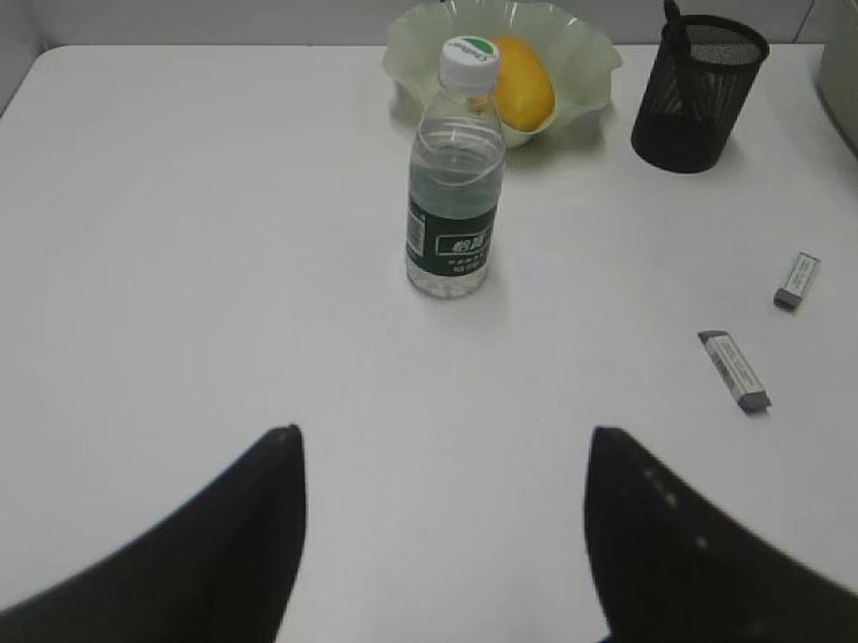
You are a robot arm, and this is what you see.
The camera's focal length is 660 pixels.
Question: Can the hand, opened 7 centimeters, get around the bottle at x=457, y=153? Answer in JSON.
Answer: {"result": true}

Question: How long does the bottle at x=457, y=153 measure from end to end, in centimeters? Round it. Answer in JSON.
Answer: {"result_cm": 17}

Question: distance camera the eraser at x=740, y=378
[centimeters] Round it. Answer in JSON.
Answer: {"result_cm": 42}

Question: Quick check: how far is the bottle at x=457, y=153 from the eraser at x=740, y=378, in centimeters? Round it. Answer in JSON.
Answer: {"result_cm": 23}

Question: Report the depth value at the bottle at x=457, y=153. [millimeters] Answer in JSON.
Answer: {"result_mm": 377}

